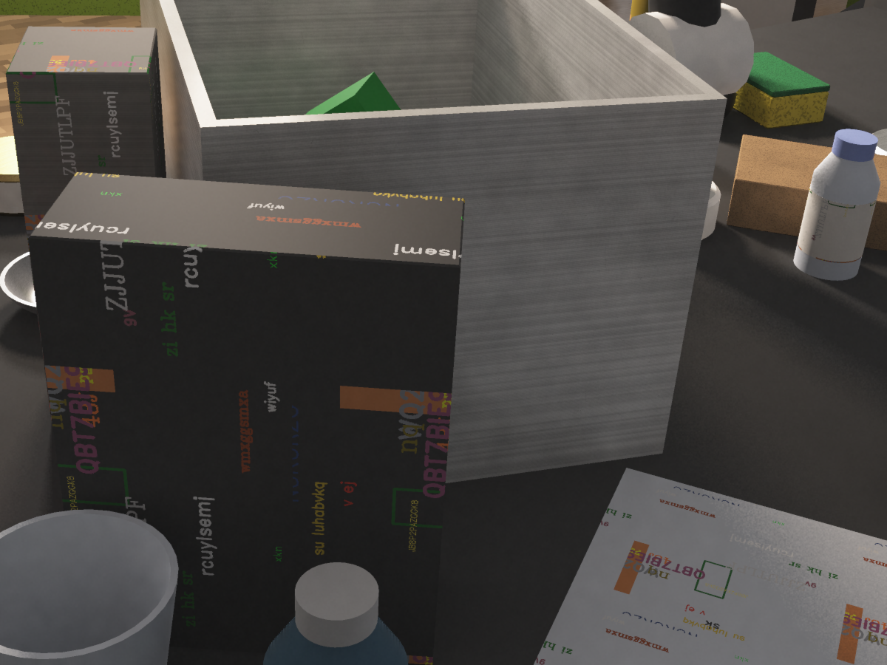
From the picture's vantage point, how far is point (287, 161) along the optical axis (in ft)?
1.87

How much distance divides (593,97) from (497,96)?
0.18m

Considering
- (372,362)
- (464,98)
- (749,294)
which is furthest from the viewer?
(464,98)

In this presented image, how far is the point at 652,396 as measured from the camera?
0.71 metres

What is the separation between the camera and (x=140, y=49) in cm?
65.5

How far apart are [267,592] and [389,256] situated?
17.9 cm

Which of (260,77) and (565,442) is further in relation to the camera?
(260,77)

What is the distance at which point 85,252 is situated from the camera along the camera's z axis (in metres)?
0.47

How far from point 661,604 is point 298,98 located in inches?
19.92

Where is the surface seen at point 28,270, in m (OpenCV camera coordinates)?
(-0.285, -0.043, 0.851)

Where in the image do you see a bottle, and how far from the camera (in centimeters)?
(839, 208), 90.4 centimeters

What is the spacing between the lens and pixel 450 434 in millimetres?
679

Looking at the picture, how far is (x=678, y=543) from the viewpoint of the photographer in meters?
0.66

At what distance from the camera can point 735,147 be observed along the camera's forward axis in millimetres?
1151

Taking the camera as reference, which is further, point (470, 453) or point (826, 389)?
point (826, 389)

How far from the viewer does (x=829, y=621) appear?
2.029ft

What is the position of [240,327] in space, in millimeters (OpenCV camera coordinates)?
(-80, -2, 487)

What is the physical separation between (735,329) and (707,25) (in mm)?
225
